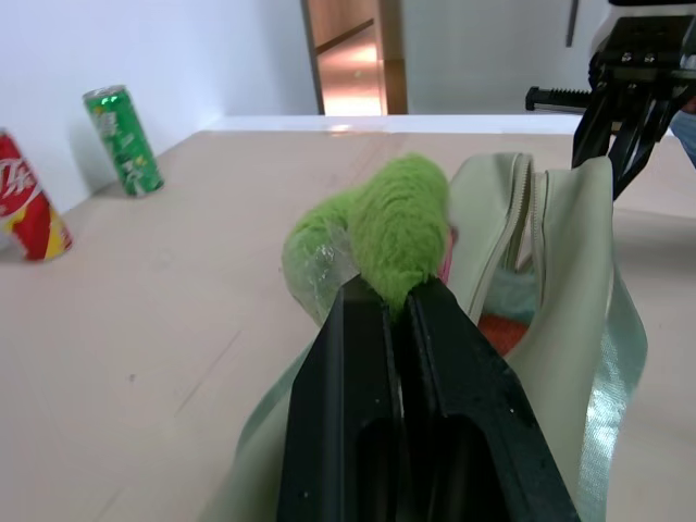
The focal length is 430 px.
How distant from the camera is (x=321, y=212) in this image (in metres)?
0.101

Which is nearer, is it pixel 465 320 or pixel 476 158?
pixel 465 320

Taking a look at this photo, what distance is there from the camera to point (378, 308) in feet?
0.248

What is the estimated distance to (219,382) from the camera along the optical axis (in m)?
0.307

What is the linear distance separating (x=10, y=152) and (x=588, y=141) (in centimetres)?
52.0

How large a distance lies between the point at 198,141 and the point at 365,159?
339 mm

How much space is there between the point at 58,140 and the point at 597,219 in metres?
0.645

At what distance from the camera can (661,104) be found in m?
0.216

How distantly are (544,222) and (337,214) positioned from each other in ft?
0.365

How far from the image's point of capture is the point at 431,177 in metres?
0.092

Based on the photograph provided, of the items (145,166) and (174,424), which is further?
(145,166)

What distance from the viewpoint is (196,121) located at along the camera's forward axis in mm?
800

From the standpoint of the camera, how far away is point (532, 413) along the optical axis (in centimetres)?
6.0

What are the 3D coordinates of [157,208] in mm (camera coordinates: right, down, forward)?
(-251, -71, 554)

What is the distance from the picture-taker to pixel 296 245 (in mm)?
106

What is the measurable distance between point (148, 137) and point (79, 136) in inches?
4.85

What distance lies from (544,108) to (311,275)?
0.250 metres

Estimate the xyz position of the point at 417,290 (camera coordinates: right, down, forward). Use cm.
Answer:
(1.3, 0.5, 8.2)

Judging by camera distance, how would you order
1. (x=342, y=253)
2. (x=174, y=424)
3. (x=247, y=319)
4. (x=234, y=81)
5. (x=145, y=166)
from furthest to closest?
(x=234, y=81) → (x=145, y=166) → (x=247, y=319) → (x=174, y=424) → (x=342, y=253)

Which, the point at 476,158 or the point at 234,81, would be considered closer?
the point at 476,158

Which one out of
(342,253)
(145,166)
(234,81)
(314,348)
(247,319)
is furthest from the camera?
(234,81)

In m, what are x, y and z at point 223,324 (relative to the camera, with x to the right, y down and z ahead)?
(-0.105, 0.051, 0.355)

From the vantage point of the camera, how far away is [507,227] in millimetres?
172
